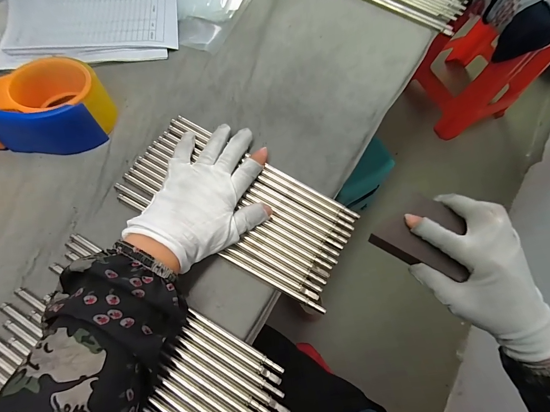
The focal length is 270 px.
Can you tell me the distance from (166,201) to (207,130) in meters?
0.12

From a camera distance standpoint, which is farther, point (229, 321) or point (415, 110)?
point (415, 110)

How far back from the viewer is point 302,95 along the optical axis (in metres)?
0.35

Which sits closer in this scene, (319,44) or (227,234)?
(227,234)

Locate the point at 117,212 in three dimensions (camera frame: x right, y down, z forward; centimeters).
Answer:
(-16.7, 0.7, 29.0)

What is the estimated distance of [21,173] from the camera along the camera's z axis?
0.30 meters

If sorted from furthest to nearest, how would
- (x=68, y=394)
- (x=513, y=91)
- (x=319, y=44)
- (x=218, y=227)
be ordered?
(x=513, y=91)
(x=319, y=44)
(x=218, y=227)
(x=68, y=394)

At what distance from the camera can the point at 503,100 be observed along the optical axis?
133.3cm

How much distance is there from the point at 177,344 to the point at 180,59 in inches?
13.70

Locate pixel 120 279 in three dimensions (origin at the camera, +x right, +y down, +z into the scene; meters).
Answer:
(-0.107, 0.051, 0.189)

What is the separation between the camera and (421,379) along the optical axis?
0.93 m

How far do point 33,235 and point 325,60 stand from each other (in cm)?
40.7

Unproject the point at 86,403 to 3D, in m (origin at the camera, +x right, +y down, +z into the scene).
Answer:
(-0.109, 0.114, 0.158)

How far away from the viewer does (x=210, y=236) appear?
0.24 meters

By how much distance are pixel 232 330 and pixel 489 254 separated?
234mm

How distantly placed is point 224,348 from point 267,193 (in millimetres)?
155

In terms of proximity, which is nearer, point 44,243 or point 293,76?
point 44,243

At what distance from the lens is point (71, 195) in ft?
0.96

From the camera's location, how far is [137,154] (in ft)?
1.03

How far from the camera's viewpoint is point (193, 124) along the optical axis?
0.33m

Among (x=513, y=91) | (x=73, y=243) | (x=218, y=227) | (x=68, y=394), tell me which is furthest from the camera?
(x=513, y=91)

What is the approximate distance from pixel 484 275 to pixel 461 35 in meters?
1.69

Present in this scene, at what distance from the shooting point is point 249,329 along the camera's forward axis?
255 mm
